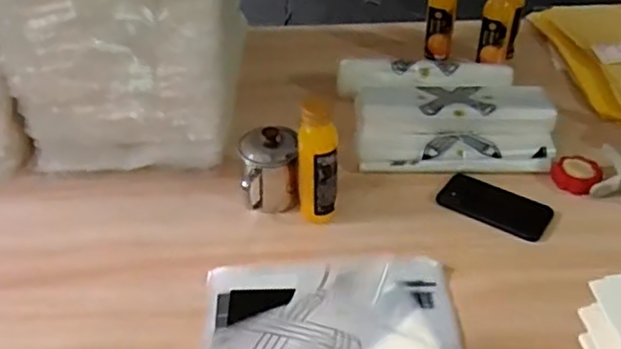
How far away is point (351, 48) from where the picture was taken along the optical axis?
47.98 inches

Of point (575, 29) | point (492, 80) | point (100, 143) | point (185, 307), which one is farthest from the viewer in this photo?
point (575, 29)

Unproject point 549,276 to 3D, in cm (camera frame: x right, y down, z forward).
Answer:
(29.3, 12.5, 77.0)

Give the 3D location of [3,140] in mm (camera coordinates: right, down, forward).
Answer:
(-430, -48, 882)

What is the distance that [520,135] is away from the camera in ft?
3.012

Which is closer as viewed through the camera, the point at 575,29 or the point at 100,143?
the point at 100,143

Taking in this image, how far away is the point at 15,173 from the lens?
0.913 metres

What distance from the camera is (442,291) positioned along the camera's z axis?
75.6 centimetres

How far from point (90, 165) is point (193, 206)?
0.581 ft

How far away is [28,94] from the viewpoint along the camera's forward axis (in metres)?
0.829

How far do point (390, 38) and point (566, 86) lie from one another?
0.333 meters

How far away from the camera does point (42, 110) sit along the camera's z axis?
851mm

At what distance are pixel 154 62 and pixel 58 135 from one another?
0.185 metres

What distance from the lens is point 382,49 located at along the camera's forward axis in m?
1.207

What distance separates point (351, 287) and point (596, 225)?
39.8 cm

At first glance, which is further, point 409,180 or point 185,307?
point 409,180

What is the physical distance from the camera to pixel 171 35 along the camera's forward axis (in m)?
0.794

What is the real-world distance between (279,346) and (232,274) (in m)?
0.259

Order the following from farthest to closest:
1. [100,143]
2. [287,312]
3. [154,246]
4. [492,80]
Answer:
[492,80] > [100,143] > [154,246] > [287,312]

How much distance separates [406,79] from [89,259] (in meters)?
0.573

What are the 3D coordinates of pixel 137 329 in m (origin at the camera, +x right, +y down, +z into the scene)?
(-0.198, 0.177, 0.722)

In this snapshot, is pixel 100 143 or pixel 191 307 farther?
pixel 100 143

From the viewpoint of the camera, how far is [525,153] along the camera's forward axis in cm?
91.6
